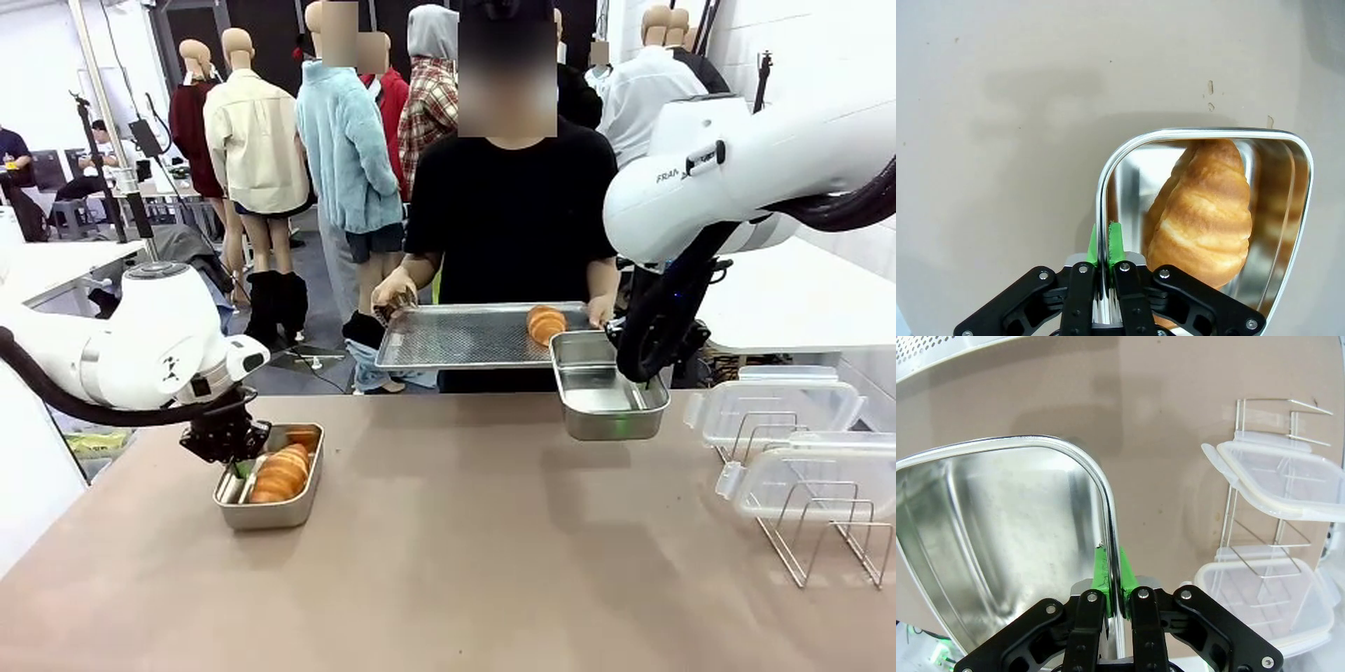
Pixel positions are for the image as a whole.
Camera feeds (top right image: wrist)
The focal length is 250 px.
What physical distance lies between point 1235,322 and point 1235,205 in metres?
0.08

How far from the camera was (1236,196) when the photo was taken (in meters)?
0.14

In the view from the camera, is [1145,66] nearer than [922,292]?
Yes

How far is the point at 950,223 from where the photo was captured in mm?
171

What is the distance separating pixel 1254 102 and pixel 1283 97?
1.24 inches

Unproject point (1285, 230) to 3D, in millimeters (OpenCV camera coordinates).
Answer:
(122, 43, 157)

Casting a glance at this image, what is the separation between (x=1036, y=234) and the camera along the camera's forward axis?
0.18 meters

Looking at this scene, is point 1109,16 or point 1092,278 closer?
point 1092,278

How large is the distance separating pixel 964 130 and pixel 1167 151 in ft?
0.48

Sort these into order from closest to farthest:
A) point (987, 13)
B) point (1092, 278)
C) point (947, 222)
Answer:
1. point (1092, 278)
2. point (987, 13)
3. point (947, 222)

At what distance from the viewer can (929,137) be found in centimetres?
15.6

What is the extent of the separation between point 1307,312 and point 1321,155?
21.5cm

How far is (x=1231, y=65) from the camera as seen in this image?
164mm

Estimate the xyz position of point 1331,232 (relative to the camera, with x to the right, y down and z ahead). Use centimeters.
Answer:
(23.3, 6.8, 20.6)

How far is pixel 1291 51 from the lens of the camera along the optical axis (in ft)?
0.54

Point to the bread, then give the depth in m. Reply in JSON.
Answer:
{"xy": [1205, 209], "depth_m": 0.139}

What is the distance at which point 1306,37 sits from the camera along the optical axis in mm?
162

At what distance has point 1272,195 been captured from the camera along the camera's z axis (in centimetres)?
16.7
